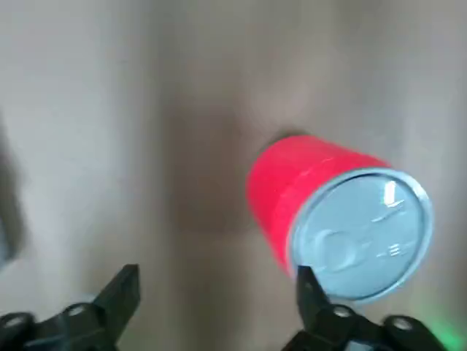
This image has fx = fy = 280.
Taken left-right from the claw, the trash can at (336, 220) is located 11.4 cm to the right.
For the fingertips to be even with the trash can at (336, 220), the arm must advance 14.8 cm.
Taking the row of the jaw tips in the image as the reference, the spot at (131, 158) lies above it.
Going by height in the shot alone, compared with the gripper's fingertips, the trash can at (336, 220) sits higher.
